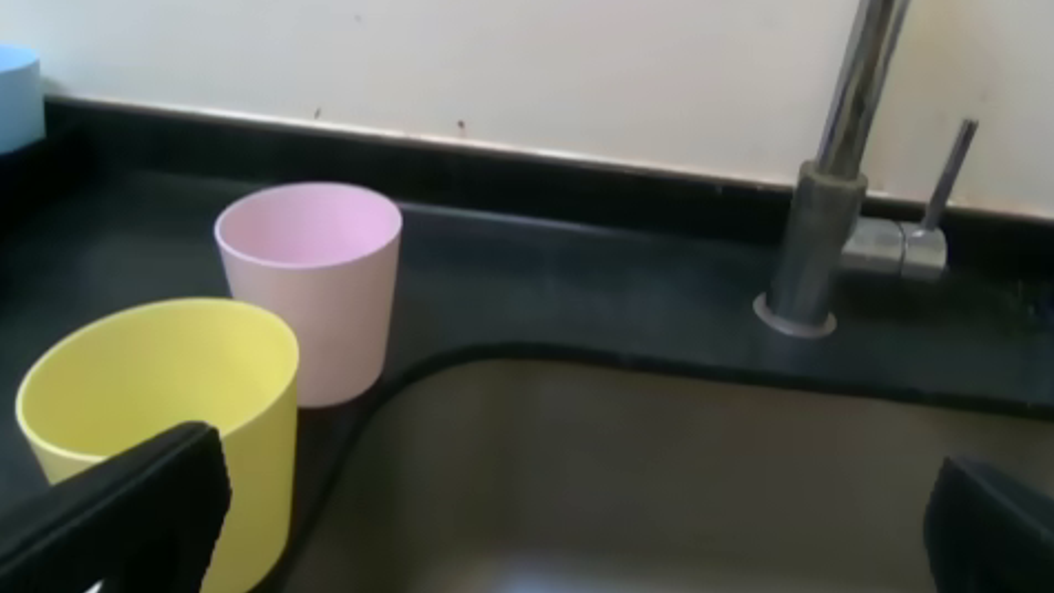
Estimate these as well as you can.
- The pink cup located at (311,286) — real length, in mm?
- 104 mm
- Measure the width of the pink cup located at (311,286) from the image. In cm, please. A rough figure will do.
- 7 cm
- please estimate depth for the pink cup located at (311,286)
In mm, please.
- 294 mm
